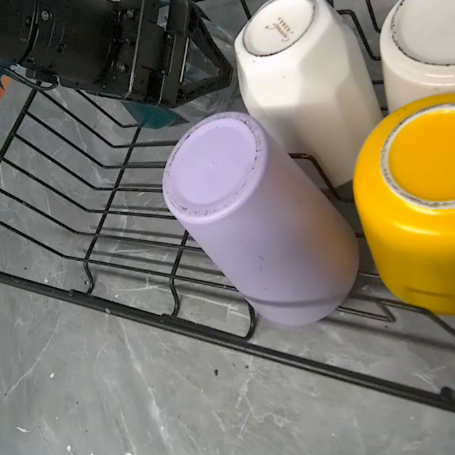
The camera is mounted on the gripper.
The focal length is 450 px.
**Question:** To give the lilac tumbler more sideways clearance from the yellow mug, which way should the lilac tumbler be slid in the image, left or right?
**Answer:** left

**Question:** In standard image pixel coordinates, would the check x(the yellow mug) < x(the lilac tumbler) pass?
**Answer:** no

